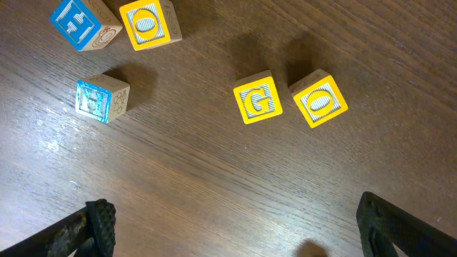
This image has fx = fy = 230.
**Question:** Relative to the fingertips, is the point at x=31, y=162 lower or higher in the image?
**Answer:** In the image, the point at x=31, y=162 appears higher than the fingertips.

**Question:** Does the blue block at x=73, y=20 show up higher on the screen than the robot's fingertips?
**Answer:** Yes.

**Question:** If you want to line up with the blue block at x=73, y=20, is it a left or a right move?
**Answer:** Left!

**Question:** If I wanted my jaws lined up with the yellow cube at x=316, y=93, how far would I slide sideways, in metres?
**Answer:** From here, 0.064 m right.

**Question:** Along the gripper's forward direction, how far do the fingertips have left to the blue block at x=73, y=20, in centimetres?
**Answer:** That'd be 11.4 cm.

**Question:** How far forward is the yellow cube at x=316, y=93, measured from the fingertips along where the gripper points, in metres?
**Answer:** Roughly 0.091 m.

